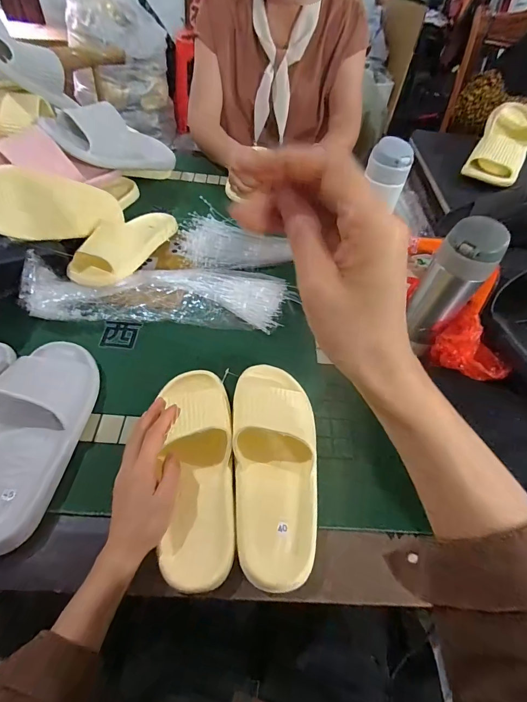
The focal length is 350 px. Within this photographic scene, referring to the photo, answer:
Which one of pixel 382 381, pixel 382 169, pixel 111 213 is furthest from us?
pixel 111 213

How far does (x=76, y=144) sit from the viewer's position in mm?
655

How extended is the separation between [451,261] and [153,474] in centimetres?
41.5

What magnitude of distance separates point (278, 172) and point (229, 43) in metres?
0.994

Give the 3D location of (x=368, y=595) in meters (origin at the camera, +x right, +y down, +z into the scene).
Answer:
(0.106, 0.247, 0.350)

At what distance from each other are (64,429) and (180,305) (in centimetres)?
25.3

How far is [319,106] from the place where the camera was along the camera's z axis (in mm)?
960

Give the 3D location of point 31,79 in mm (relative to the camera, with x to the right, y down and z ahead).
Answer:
(-423, -494, 647)

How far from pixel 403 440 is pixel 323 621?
40.1 cm

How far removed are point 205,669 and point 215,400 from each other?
12.71 inches

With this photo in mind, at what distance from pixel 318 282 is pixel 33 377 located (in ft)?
1.372

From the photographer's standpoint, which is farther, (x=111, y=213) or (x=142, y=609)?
(x=111, y=213)

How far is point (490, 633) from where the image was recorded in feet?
0.642

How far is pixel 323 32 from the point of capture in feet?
2.878

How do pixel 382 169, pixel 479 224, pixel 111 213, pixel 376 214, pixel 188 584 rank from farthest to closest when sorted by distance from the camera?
pixel 111 213, pixel 382 169, pixel 479 224, pixel 188 584, pixel 376 214

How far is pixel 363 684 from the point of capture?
0.426 metres

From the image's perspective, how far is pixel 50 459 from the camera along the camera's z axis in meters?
0.401

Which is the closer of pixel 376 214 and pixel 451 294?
pixel 376 214

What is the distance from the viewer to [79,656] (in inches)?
11.52

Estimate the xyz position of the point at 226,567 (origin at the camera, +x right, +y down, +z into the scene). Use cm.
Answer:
(-3.7, 21.9, 35.0)

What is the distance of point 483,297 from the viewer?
0.453 meters

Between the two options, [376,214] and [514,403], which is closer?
[376,214]

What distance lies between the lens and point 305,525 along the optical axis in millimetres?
379
